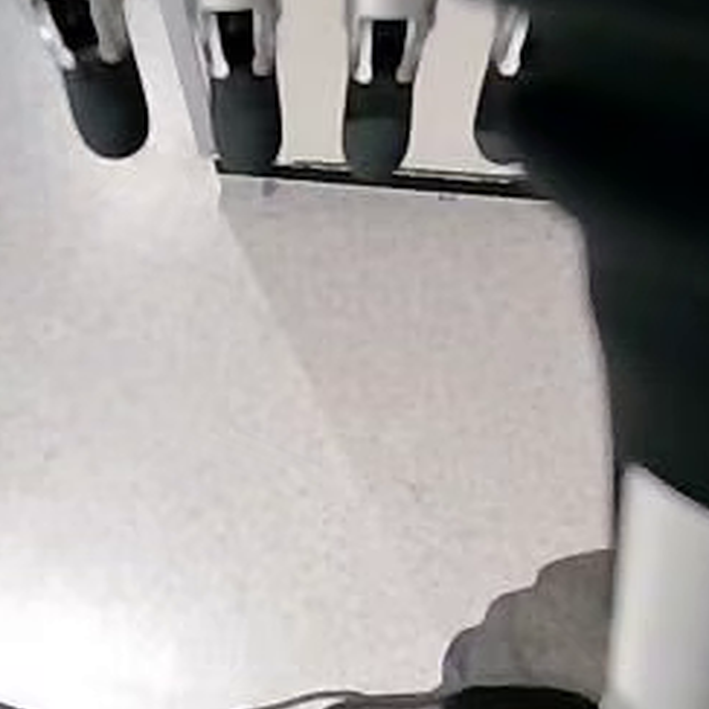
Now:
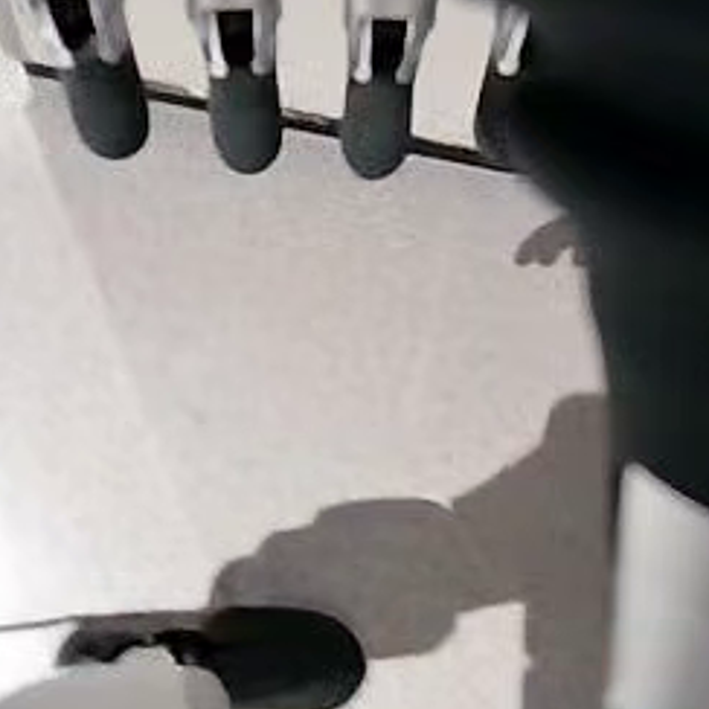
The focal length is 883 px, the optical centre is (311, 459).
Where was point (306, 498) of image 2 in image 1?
[532, 564]
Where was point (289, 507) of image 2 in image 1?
[515, 575]
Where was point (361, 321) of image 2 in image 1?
[575, 377]
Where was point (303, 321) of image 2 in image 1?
[514, 383]
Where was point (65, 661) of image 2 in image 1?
out of view
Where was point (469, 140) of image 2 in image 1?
hidden
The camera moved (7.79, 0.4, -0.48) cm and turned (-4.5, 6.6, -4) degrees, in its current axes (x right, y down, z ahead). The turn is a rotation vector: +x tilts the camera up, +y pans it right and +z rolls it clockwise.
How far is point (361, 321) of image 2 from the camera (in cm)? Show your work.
Match in image 1: (575, 377)
Lens distortion: small
Corrected for the turn = (575, 377) rotated by (4.5, -6.6, 4) degrees = (477, 324)
Disparity in x = 477 − 361 = 116 px
Pixels from centre = 477 − 311 = 166 px
Depth = (focal length × move right − pixels from centre × move ahead) ÷ disparity = (883 × 7.79 − 166 × (-0.48)) ÷ 116 = (6878.57 − (-79.68)) ÷ 116 = 6958.25 ÷ 116 = 60.0 cm
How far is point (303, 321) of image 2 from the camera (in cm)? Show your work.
Match in image 1: (514, 383)
Lens distortion: small
Corrected for the turn = (514, 383) rotated by (4.5, -6.6, 4) degrees = (418, 325)
Disparity in x = 418 − 303 = 115 px
Pixels from centre = 418 − 311 = 107 px
Depth = (focal length × move right − pixels from centre × move ahead) ÷ disparity = (883 × 7.79 − 107 × (-0.48)) ÷ 115 = (6878.57 − (-51.36)) ÷ 115 = 6929.93 ÷ 115 = 60.3 cm
